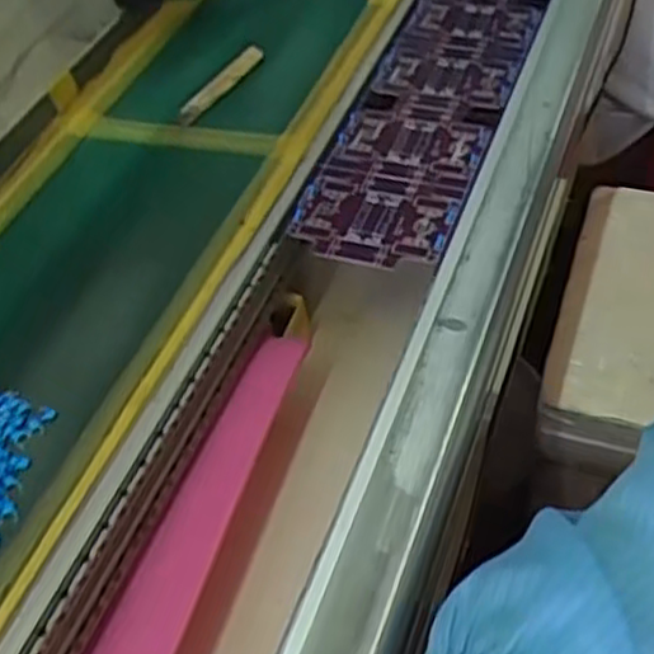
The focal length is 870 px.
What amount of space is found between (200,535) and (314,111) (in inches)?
13.65

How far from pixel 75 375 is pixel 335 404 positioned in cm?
33.0

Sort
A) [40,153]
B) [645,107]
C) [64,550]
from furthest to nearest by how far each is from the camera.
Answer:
[645,107], [40,153], [64,550]

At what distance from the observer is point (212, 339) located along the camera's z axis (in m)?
0.543

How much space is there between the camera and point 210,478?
530 millimetres

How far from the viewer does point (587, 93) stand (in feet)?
3.753

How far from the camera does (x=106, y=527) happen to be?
46.5 cm

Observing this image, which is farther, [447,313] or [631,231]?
[631,231]

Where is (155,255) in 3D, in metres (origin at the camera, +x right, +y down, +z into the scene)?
(-0.152, -0.063, 0.777)

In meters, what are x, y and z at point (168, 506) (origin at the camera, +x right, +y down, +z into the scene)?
(-0.092, 0.103, 0.510)

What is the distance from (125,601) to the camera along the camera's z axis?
48.6 centimetres

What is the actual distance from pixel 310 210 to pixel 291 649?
322 mm

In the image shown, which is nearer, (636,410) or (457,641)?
(457,641)

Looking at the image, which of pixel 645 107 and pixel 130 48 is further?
pixel 645 107

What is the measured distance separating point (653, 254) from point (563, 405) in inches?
8.33

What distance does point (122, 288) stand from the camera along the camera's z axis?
2.637ft

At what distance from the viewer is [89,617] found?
0.459 meters

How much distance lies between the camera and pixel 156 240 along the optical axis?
768mm

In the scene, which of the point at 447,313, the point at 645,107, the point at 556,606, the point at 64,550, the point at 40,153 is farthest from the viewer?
the point at 645,107

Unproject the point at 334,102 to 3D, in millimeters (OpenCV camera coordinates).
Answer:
(6, -182, 700)

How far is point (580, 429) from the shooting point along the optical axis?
0.738 m

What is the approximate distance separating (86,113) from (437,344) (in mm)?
406

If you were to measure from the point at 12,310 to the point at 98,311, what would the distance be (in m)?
0.076
